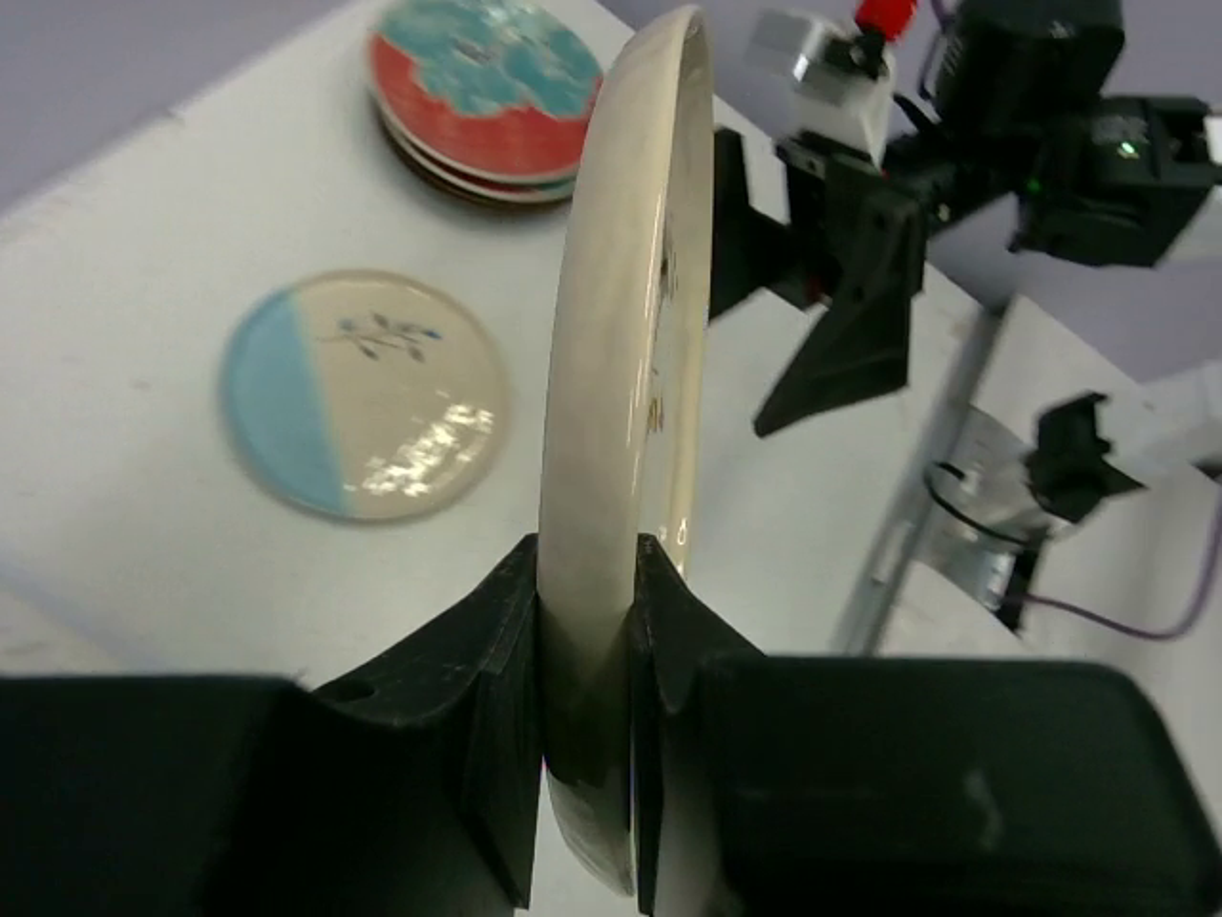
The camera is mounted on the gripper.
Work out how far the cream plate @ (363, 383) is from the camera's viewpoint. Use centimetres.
That's 56.7 centimetres.

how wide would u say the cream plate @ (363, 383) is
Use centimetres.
My estimate is 20.7 centimetres.

